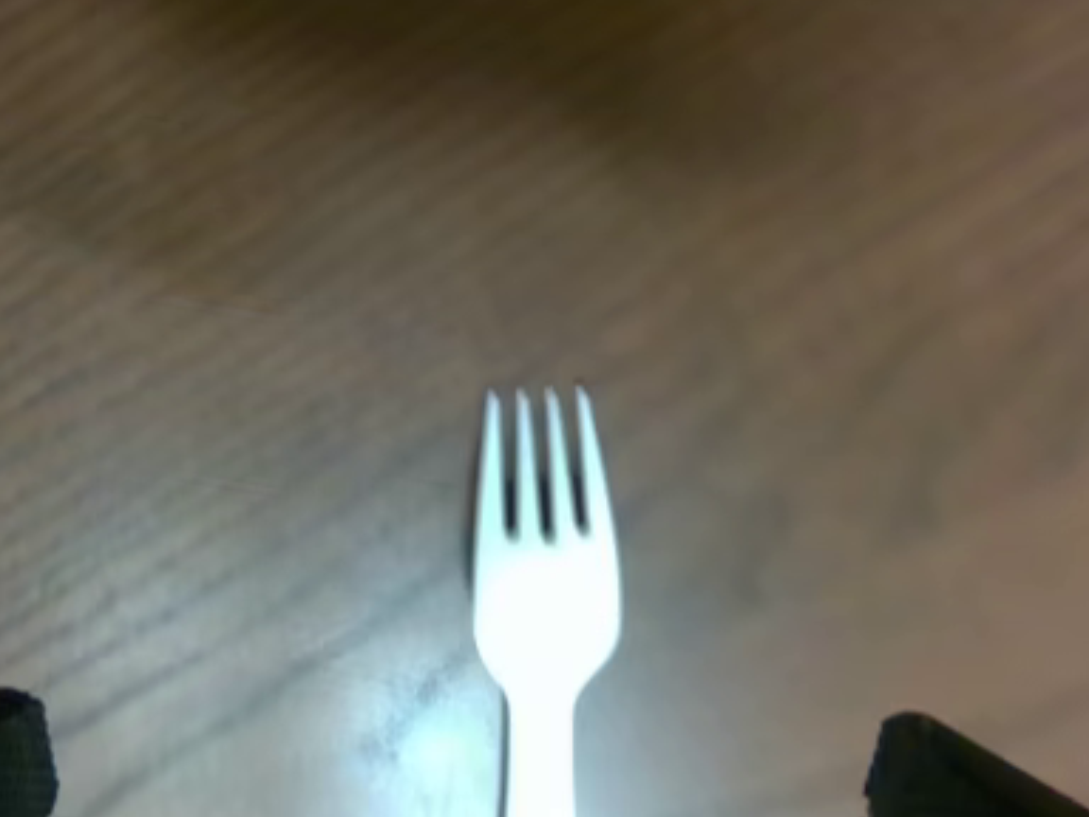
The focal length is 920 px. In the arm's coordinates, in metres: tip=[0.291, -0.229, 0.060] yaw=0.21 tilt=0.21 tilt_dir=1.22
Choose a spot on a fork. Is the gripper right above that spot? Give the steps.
Fork: at (545, 551)
Going straight down, the gripper lands at: (406, 536)
Offset right in the picture ≈ 0.024 m
Offset up in the picture ≈ -0.003 m
Picture right, in the arm's axes = (cos(yaw), sin(yaw)) = (cos(0.21), sin(0.21)) = (0.978, 0.208)
Picture up, in the arm's axes = (-sin(yaw), cos(yaw)) = (-0.208, 0.978)
Move = offset right × picture right + offset up × picture up = 0.024 × (0.978, 0.208) + (-0.003) × (-0.208, 0.978) = (0.024, 0.002) m
Target = tip + move = (0.291, -0.229) + (0.024, 0.002) = (0.315, -0.227) m
Distance to move = √(0.024² + 0.002²) = 0.024 m
Lined up (within 0.02 m)? 0.024 ≥ 0.02, so no
